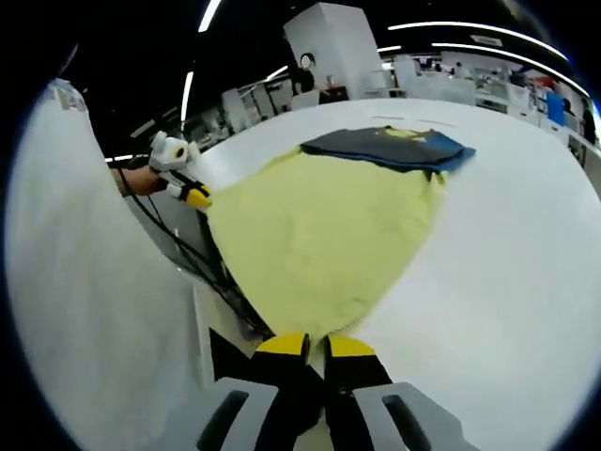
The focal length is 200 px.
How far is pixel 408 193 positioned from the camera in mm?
189

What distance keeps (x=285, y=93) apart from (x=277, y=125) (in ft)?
13.85

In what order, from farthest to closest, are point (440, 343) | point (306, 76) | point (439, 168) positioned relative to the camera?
point (306, 76) > point (439, 168) > point (440, 343)

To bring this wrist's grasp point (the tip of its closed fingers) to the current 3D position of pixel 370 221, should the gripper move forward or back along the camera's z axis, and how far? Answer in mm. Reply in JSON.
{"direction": "forward", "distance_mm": 52}

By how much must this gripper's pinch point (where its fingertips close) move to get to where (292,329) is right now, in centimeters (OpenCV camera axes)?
(-2.3, 0.5, -0.4)

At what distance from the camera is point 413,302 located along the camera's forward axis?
0.11 m

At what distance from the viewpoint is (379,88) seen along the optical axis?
202.0 centimetres

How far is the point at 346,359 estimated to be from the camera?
3.07 inches

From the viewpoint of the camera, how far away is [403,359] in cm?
8.9

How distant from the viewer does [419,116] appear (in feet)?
1.48

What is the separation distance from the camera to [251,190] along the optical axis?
1.058ft

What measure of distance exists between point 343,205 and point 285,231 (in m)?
0.07

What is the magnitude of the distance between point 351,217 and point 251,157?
485 millimetres

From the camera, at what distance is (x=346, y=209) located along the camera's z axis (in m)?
0.20

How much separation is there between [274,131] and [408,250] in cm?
90.7

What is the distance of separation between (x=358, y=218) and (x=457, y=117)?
22.50 inches

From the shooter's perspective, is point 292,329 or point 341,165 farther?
point 341,165

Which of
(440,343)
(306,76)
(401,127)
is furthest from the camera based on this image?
(306,76)

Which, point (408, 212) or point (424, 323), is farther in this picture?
point (408, 212)

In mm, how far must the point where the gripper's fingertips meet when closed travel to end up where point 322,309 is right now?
8

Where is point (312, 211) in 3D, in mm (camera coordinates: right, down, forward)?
(3, -31, 220)

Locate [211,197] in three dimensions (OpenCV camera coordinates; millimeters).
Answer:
(-191, -81, 351)

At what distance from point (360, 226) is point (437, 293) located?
0.09 metres

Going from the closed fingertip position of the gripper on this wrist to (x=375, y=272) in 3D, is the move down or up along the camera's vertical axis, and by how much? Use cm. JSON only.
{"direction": "up", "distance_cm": 3.1}

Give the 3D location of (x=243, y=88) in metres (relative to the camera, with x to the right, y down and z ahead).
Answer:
(-1.719, -3.940, 3.903)

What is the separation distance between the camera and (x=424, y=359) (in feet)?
0.27
